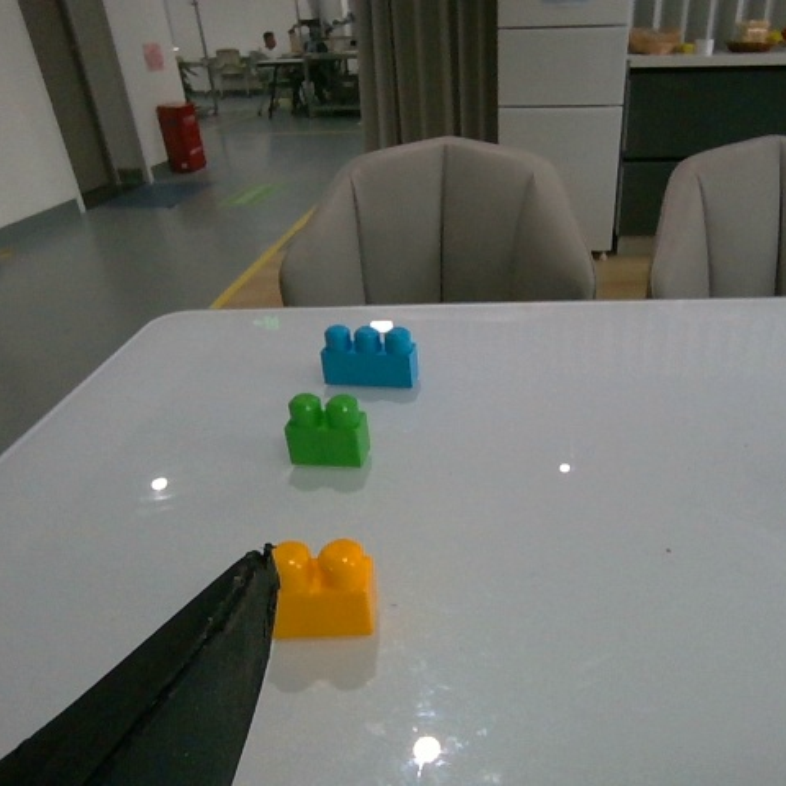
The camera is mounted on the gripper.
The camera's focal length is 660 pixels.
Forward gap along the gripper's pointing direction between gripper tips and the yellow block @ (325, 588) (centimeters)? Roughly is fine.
20 cm.
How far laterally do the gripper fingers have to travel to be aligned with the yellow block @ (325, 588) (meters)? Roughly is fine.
0.09 m left.
